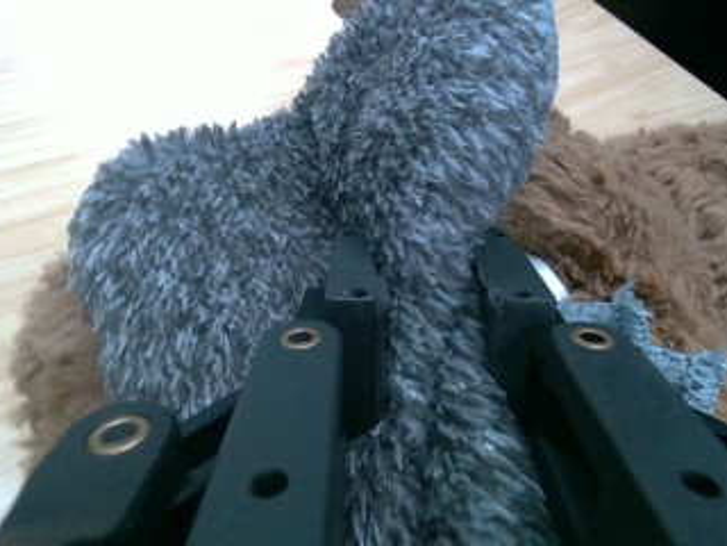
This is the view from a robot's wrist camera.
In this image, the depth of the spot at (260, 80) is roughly 13 in.
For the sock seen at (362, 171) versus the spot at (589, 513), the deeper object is the sock seen at (362, 171).
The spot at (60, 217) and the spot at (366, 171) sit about 8 in from each other.
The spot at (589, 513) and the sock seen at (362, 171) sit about 3 in from each other.
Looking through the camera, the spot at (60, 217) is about 9 in away.
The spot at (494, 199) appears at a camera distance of 4 in.
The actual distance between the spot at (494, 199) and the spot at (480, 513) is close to 2 in.
